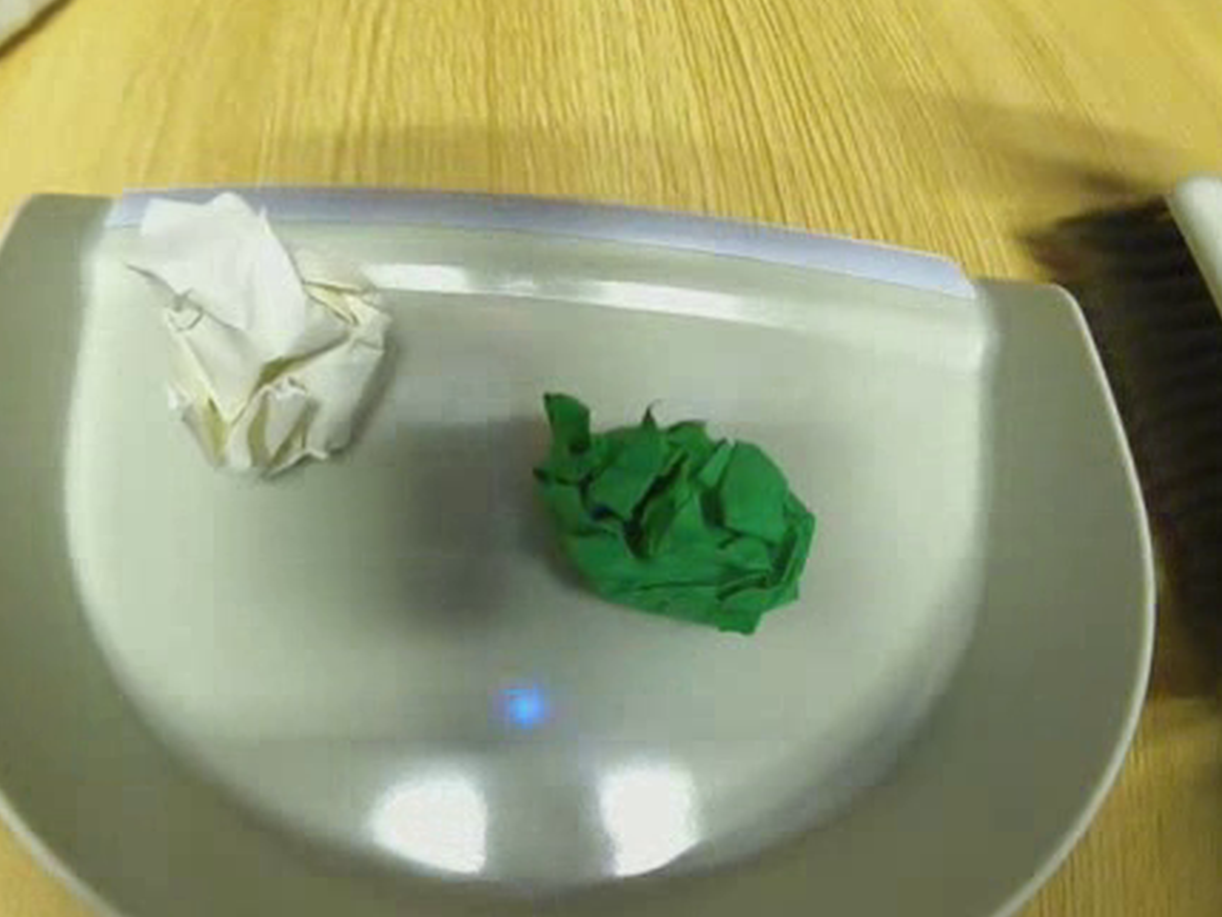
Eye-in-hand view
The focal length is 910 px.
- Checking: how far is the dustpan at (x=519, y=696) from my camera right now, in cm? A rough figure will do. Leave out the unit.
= 15
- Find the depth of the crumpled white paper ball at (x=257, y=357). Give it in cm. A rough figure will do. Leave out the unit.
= 14
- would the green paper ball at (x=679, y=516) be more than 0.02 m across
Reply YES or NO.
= YES.
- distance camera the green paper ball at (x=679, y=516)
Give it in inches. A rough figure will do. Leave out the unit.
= 6
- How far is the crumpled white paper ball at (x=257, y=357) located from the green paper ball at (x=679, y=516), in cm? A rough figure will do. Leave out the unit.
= 8
